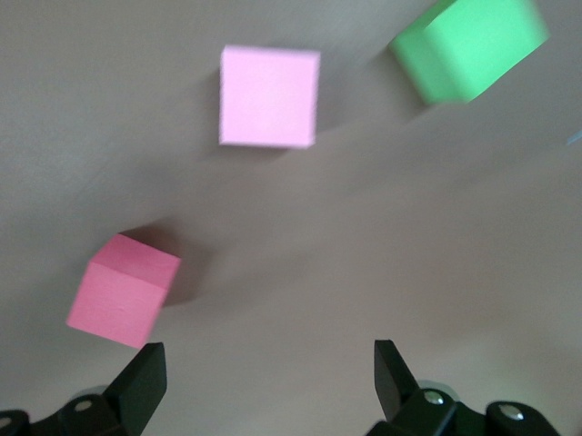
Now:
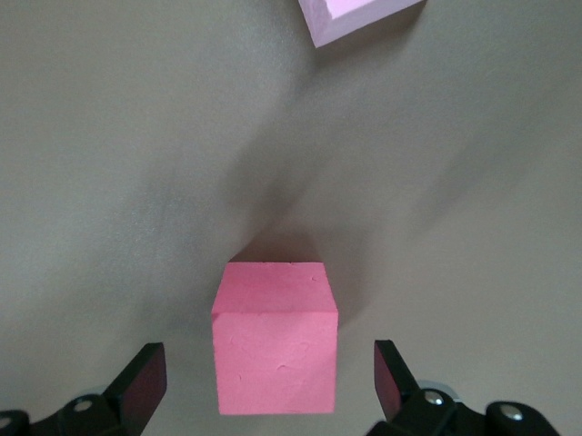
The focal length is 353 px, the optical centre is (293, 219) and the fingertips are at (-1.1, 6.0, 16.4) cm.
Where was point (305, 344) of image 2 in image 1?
[139, 301]
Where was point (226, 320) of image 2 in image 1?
[98, 268]
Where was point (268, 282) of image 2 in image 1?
[137, 256]
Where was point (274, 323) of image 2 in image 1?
[127, 282]
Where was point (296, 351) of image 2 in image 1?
[133, 303]
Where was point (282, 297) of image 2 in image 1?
[139, 269]
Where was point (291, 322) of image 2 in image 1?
[138, 285]
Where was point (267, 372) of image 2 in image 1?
[109, 309]
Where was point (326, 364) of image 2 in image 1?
[147, 317]
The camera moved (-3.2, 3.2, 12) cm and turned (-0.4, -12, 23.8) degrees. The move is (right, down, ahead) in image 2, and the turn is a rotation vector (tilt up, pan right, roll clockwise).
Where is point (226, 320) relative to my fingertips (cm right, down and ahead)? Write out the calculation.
In image 1: (98, 268)
Lens distortion: small, but the shift is too small to rely on once the turn is undone
Estimated depth ≈ 15.2 cm
Right of the camera = (x − centre x) × depth ÷ focal length = (226 − 293) × 15.2 ÷ 353 = -2.9 cm
Down from the camera = (y − centre y) × depth ÷ focal length = (320 − 219) × 15.2 ÷ 353 = 4.3 cm
From the fingertips = (right, down, depth) − fingertips = (-2.9, 4.3, 15.2) − (-1.1, 6.0, 16.4) = (-1.8, -1.7, -1.2) cm
Between the fingers? maybe
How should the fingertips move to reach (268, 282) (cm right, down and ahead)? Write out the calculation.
In image 1: (137, 256)
Lens distortion: small, but the shift is too small to rely on once the turn is undone
Estimated depth ≈ 18.4 cm
Right of the camera = (x − centre x) × depth ÷ focal length = (268 − 293) × 18.4 ÷ 353 = -1.3 cm
Down from the camera = (y − centre y) × depth ÷ focal length = (282 − 219) × 18.4 ÷ 353 = 3.3 cm
From the fingertips = (right, down, depth) − fingertips = (-1.3, 3.3, 18.4) − (-1.1, 6.0, 16.4) = (-0.2, -2.7, 2.0) cm
Between the fingers? no
